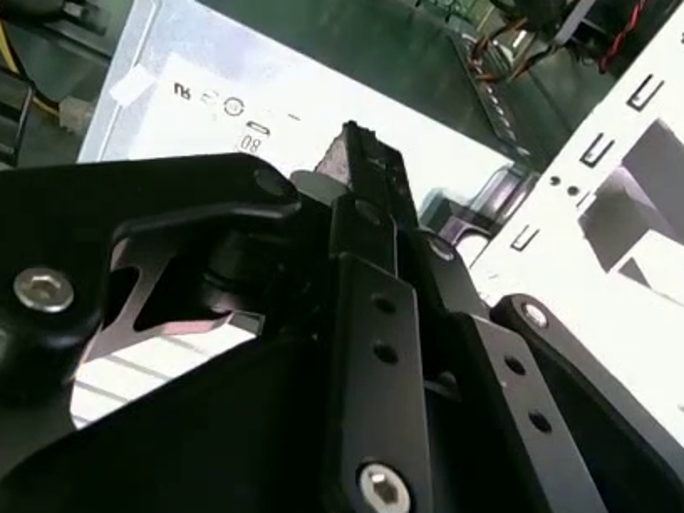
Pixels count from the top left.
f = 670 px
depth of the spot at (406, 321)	9.6 cm
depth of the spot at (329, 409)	7.4 cm
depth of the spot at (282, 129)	21.8 cm
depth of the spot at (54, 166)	9.4 cm
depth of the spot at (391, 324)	9.3 cm
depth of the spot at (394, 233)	12.2 cm
